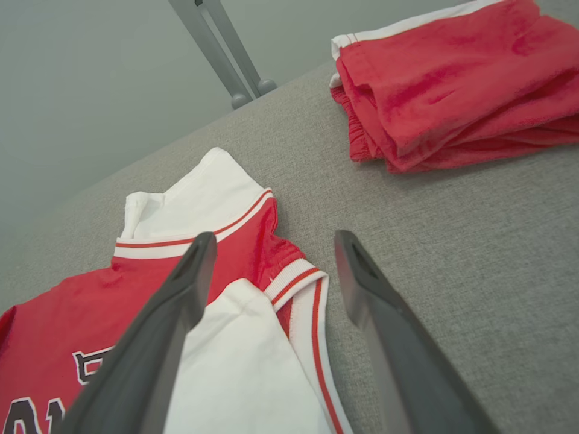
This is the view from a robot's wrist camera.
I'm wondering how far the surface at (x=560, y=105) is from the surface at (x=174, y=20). Measured in 3D, the distance from the surface at (x=174, y=20) to the surface at (x=560, y=105) is 59.7 centimeters.
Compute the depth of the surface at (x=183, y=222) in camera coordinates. The camera depth at the surface at (x=183, y=222) is 25.2 centimeters.
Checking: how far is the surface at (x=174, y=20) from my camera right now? The surface at (x=174, y=20) has a depth from the camera of 52.8 centimeters.
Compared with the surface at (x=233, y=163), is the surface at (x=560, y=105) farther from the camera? no
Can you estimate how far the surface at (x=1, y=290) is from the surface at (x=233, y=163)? The vector from the surface at (x=233, y=163) to the surface at (x=1, y=290) has a length of 36.1 centimeters.
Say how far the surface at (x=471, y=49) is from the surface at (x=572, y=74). The surface at (x=471, y=49) and the surface at (x=572, y=74) are 7.8 centimeters apart.
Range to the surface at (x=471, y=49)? The surface at (x=471, y=49) appears at a camera distance of 21.7 centimeters.
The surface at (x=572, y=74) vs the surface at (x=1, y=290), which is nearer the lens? Of the surface at (x=572, y=74) and the surface at (x=1, y=290), the shallower in depth is the surface at (x=572, y=74).
